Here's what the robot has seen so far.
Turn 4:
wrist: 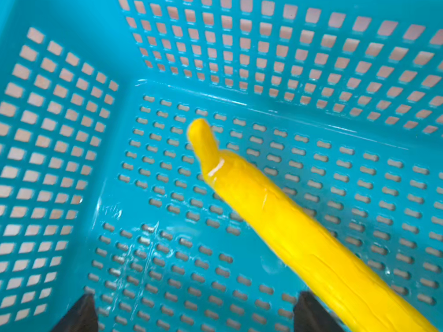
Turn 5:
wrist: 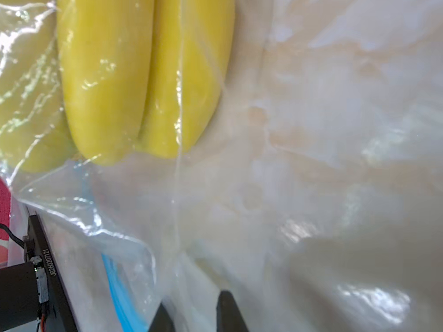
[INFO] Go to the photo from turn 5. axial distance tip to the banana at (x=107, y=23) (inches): 1.3
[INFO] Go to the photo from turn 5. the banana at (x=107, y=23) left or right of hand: left
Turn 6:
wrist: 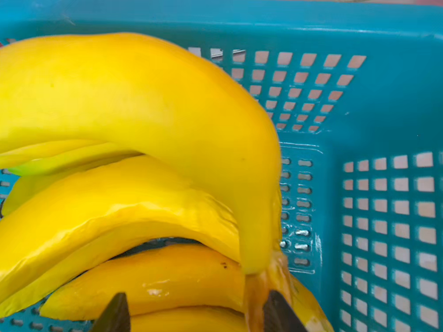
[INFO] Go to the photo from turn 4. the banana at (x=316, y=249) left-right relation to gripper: right
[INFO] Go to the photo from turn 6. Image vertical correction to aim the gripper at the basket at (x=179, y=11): up
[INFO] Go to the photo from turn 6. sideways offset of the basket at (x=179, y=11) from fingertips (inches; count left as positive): 0.3
